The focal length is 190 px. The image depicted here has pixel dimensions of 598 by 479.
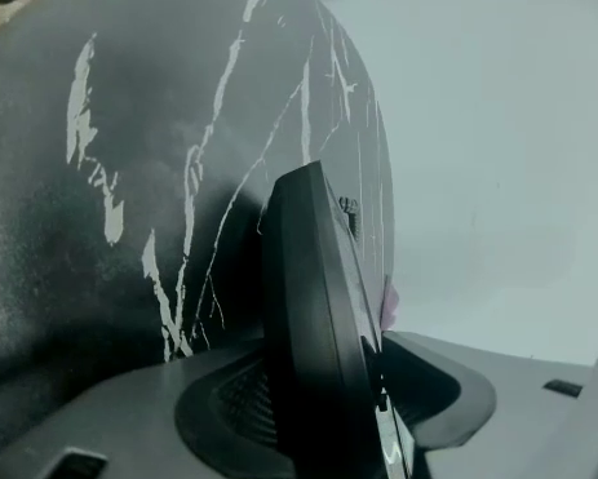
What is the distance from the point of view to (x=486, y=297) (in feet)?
1.663

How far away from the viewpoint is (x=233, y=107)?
0.082 m

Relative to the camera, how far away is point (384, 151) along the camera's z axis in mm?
419

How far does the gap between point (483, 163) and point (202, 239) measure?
751 mm

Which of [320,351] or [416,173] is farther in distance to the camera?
[416,173]

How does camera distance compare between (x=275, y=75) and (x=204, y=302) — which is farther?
(x=275, y=75)

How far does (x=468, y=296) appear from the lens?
54.6 cm

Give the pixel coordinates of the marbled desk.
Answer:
(120, 173)

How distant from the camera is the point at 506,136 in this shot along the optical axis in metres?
0.359

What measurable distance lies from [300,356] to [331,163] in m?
0.162

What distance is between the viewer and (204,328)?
0.251ft

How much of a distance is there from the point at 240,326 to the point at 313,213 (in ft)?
0.219

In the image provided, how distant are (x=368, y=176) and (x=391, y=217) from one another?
303 millimetres

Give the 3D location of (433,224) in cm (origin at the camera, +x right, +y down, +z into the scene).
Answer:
(45.4, -5.5, 56.4)

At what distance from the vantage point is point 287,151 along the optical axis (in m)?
0.120

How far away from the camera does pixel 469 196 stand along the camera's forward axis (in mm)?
479

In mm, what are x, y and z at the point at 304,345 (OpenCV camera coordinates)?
(1, 41, 71)

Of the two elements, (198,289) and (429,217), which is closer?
(198,289)
